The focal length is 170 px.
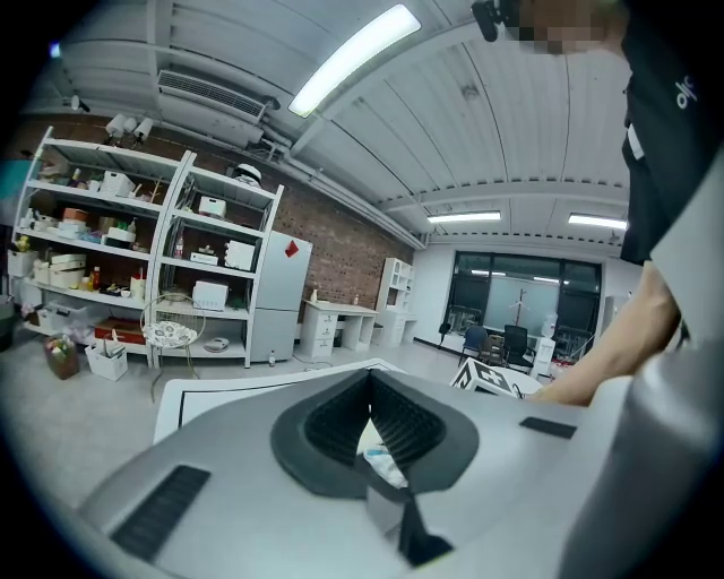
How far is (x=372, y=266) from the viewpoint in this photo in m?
3.604

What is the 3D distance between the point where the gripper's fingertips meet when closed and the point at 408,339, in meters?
4.540

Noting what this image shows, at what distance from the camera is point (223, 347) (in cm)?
140.5

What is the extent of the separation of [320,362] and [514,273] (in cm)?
443.3

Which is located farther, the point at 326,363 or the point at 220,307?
the point at 326,363

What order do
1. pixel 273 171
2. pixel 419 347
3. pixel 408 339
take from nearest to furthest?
pixel 273 171, pixel 419 347, pixel 408 339

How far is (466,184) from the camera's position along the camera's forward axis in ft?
6.741

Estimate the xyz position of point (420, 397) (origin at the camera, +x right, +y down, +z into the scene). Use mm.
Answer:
(25, 50, 69)

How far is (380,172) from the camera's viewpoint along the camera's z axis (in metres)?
2.294

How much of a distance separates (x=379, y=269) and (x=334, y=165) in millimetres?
2246

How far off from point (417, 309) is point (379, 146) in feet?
12.179

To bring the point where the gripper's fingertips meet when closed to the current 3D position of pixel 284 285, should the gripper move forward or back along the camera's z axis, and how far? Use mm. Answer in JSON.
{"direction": "forward", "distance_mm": 1718}

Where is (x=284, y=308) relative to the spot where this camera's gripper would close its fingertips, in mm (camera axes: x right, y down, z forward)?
(-948, 173, 1755)

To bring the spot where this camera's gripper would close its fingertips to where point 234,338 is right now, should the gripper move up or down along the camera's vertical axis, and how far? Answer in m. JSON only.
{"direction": "down", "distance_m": 0.564}

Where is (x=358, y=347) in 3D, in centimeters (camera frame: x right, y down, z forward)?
(-13.4, 105.1, 293.8)

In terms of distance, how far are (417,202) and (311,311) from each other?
7.985 feet

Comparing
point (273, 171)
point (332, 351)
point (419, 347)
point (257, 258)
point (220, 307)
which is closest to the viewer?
point (220, 307)

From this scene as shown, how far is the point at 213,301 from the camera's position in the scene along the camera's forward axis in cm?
130.0

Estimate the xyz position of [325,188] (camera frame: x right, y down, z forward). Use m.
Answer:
(-0.601, -1.500, 2.299)

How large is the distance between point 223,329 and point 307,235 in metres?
1.789

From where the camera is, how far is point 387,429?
0.077 metres

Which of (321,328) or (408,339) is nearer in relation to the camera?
(321,328)

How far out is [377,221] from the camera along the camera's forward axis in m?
3.249

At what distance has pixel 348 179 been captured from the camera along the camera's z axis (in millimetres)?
2596

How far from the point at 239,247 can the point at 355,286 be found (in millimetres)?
2227

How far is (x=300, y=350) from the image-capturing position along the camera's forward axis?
95.95 inches

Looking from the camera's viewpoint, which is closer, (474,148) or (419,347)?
(474,148)
